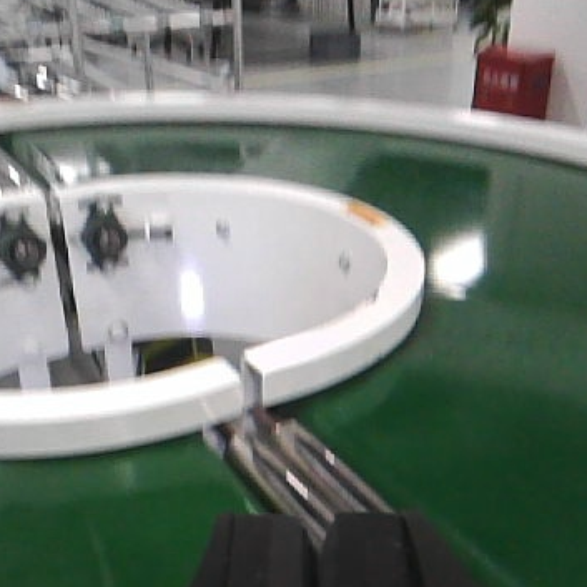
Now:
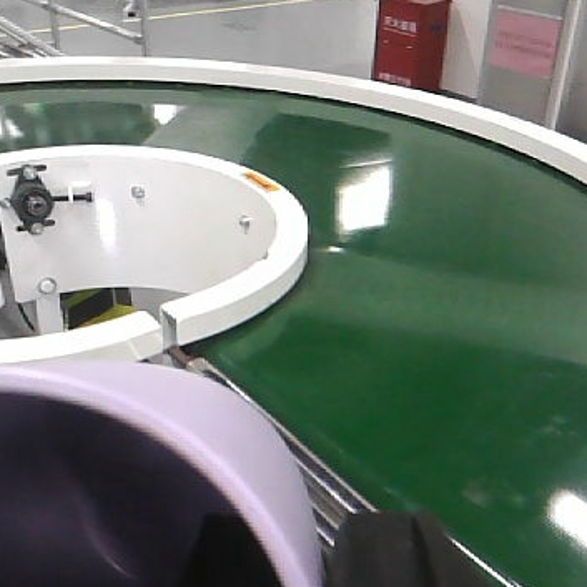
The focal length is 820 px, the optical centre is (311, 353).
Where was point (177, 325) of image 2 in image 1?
[262, 379]
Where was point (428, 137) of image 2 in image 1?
[552, 176]
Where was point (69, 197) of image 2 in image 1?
[145, 232]
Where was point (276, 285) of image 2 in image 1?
[386, 335]
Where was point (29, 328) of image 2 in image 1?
[95, 381]
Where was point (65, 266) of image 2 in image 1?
[140, 310]
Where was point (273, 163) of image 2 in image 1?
[377, 202]
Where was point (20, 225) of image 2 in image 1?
[91, 262]
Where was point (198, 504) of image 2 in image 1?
out of view
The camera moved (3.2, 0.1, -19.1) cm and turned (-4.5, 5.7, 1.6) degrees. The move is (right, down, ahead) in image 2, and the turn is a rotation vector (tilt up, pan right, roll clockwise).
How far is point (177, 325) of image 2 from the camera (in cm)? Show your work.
Match in image 1: (262, 379)
Lens distortion: small
Corrected for the turn = (262, 379) rotated by (4.5, -5.7, -1.6) degrees = (179, 317)
Disparity in y = 317 - 325 = -8 px, too small to triangulate
Depth by eye ≈ 84.4 cm
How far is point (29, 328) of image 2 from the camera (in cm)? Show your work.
Match in image 1: (95, 381)
Lens distortion: small
Corrected for the turn = (95, 381) rotated by (4.5, -5.7, -1.6) degrees = (5, 324)
Disparity in x = 5 - 29 = -24 px
Pixels from centre = 5 - 311 = -306 px
Depth = (focal length × move right - pixels from centre × move ahead) / disparity = (820 × 3.2 - (-306) × (-19.1)) / (-24) = (2624 - 5844.6) / (-24) = -3220.6 / (-24) = 134.2 cm
